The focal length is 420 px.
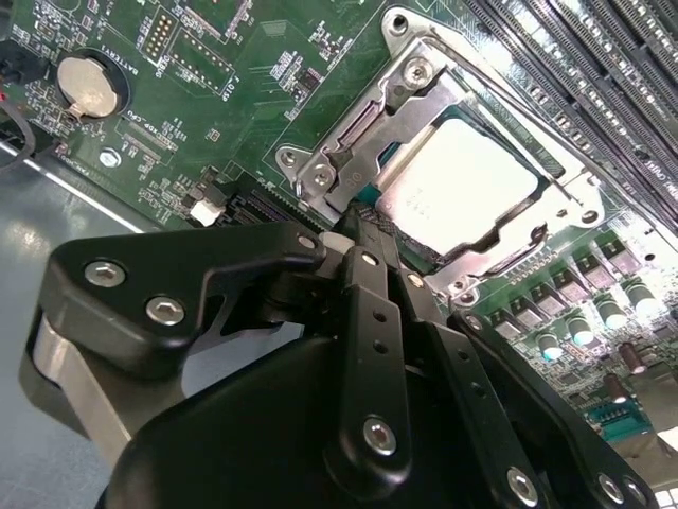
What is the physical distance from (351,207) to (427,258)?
37mm

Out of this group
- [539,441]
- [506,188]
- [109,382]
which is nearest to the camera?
[109,382]

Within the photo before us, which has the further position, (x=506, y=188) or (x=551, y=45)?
(x=506, y=188)

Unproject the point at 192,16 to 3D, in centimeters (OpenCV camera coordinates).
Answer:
(-4.4, -7.2, 12.7)

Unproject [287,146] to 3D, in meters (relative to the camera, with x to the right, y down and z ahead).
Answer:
(-0.017, -0.037, 0.147)

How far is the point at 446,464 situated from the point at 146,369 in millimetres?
52

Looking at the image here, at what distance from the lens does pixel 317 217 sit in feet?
0.541

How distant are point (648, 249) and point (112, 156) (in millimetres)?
204

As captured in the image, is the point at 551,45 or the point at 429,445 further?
the point at 551,45

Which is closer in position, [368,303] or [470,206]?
[368,303]

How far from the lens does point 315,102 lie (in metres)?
0.138

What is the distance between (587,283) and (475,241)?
5.2cm

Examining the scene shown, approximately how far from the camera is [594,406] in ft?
0.697

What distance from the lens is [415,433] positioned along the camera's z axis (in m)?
0.075

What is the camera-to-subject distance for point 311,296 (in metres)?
0.111

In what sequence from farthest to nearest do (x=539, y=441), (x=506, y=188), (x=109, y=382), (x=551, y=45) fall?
(x=506, y=188) → (x=551, y=45) → (x=539, y=441) → (x=109, y=382)

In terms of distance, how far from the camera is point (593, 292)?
170 mm

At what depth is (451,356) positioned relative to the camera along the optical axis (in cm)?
9.0

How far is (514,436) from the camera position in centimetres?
7.5

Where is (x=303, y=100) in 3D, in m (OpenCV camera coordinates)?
(-0.011, -0.050, 0.138)

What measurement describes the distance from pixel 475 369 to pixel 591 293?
11.0 centimetres

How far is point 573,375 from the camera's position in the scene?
0.658 ft

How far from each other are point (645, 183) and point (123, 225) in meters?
0.192
